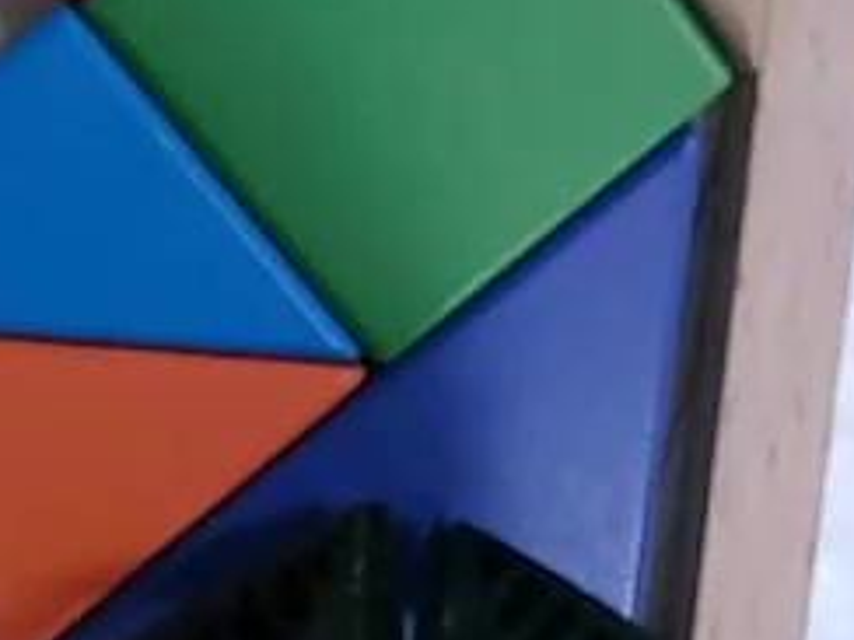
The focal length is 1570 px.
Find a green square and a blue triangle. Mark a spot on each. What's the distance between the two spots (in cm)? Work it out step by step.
Green square: at (411, 26), depth ≈ 11.5 cm
Blue triangle: at (43, 208), depth ≈ 11.5 cm
Offset across the image ≈ 3.0 cm
Depth offset = 11.5 − 11.5 = 0.0 cm
Distance = √(offset across the image² + depth offset²) = √(3.0² + 0.0²) = 3.0 cm
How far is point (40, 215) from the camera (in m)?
0.115
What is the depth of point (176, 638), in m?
0.108
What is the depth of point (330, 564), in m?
0.116
